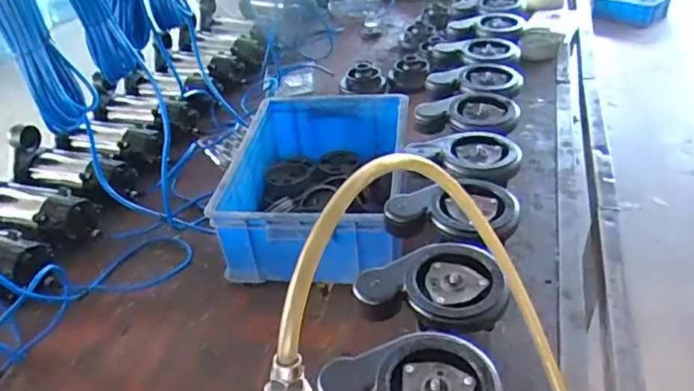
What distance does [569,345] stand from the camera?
2.563ft

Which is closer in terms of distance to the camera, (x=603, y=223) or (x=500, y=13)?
(x=603, y=223)

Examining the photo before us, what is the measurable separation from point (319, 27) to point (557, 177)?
919 mm

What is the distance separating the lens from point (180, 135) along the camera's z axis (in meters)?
1.280

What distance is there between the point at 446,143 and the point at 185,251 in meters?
0.498

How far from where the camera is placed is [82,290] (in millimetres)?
886

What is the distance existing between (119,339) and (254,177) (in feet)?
1.233

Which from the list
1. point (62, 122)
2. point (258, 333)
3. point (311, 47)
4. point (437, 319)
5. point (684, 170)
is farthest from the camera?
point (684, 170)

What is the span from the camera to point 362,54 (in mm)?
1784

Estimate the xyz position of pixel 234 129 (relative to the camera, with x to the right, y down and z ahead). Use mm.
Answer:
(-267, -157, 1304)

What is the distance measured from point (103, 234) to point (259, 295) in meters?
0.349

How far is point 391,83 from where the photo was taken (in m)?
1.493

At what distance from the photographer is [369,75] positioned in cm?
144.5

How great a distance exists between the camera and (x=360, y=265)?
828 mm

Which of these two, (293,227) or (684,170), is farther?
(684,170)

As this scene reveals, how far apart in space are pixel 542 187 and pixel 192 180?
719mm

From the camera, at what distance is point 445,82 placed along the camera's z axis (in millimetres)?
1059

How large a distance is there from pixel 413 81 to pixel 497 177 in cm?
73.7

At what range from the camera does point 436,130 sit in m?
0.940

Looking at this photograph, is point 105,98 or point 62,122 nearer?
point 62,122

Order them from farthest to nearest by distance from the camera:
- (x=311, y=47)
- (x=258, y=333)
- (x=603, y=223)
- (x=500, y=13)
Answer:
(x=311, y=47) > (x=500, y=13) > (x=603, y=223) > (x=258, y=333)

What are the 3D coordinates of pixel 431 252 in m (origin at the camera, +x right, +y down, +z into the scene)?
(0.101, 0.068, 0.664)

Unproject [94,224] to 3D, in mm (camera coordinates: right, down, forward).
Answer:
(-464, 53, 1000)
